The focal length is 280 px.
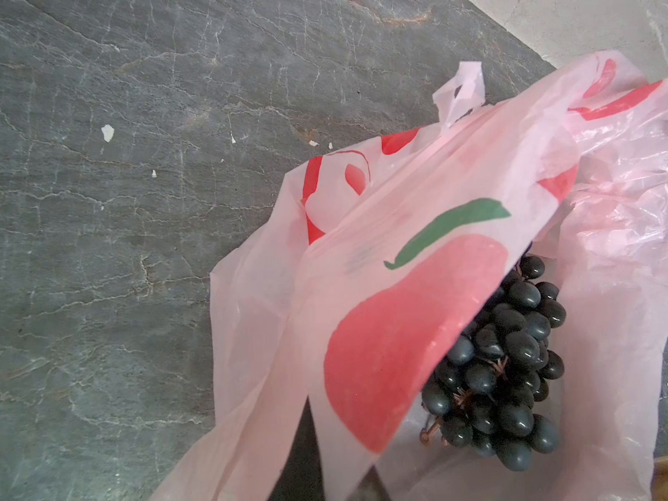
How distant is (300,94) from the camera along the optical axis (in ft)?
0.708

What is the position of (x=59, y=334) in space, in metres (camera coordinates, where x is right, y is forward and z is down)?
(-0.137, 0.139, 0.039)

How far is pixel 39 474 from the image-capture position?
12.8cm

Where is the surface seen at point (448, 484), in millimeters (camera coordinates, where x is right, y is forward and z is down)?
(73, 184, 139)

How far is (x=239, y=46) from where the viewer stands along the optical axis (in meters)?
0.205

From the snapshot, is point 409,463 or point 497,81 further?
point 497,81

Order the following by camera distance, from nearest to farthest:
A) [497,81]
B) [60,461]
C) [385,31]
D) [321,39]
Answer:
[60,461] < [321,39] < [385,31] < [497,81]

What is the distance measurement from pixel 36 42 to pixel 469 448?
0.354 m

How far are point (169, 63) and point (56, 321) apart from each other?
6.33 inches

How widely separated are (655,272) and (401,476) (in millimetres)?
202

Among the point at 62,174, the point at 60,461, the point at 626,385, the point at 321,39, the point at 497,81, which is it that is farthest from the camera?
the point at 497,81

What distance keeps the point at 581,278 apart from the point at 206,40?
305 millimetres

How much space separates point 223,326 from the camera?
0.162 meters

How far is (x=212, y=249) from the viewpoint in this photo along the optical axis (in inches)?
6.76

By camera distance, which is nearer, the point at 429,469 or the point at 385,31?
the point at 429,469

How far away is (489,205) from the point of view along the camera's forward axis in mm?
73

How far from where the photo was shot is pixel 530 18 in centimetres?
34.9

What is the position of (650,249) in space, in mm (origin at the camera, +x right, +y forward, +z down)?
(201, 181, -1)

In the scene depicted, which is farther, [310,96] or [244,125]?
[310,96]

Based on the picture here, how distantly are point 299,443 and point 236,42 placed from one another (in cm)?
24.3

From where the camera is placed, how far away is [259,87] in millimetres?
204

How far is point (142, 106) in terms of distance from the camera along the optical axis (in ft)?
0.566
